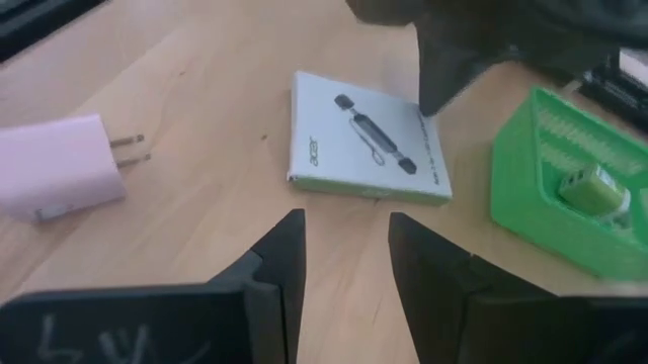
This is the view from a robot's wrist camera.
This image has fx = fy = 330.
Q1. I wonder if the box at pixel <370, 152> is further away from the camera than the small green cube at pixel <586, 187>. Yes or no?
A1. no

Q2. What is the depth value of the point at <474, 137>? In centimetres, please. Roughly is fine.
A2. 29

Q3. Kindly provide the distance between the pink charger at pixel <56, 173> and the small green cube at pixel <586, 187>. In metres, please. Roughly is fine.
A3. 0.36

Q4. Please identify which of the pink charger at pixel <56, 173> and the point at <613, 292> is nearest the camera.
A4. pink charger at pixel <56, 173>

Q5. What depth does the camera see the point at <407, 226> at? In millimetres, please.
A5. 94

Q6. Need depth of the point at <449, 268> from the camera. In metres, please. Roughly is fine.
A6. 0.07

